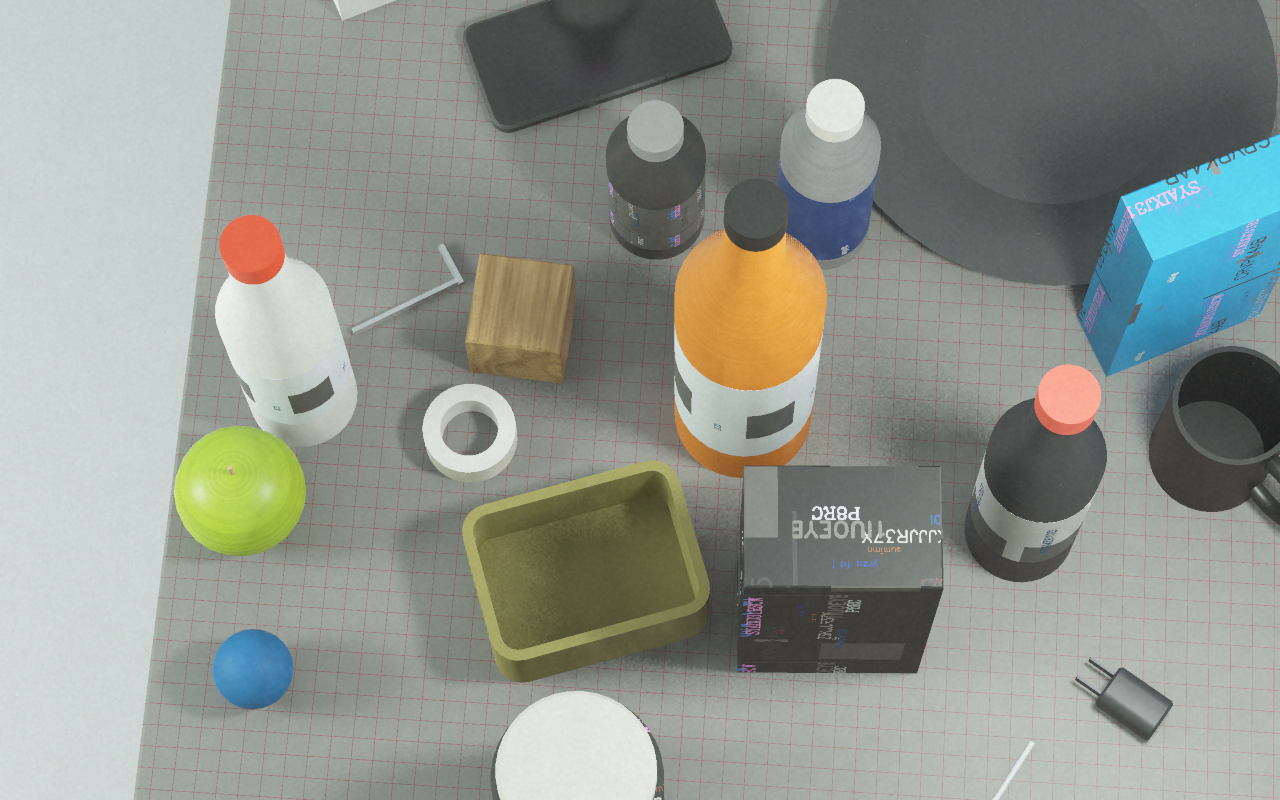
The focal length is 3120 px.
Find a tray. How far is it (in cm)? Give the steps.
Pixel: (587, 571)
Edges: (479, 600), (696, 541)
Apparent span = √((696 − 479)² + (600 − 541)²) = 225 px
Real span ≈ 11.9 cm
Distance from the camera = focal length × real span ÷ apparent span = 3120 × 11.9 ÷ 225 = 165.0 cm
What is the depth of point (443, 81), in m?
1.796
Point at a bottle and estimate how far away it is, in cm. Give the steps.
Pixel: (1038, 478)
Edges: (986, 450), (1094, 495)
Apparent span = √((1094 − 986)² + (495 − 450)²) = 117 px
Real span ≈ 5.8 cm
Distance from the camera = focal length × real span ÷ apparent span = 3120 × 5.8 ÷ 117 = 154.7 cm
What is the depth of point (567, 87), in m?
1.785
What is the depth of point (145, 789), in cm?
166.6
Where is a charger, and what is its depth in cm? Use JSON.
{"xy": [1130, 701], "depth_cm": 165.3}
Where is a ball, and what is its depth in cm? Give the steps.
Pixel: (252, 669)
Edges: (212, 669), (292, 669)
Apparent span = 292 − 212 = 80 px
Real span ≈ 4.2 cm
Distance from the camera = focal length × real span ÷ apparent span = 3120 × 4.2 ÷ 80 = 163.8 cm
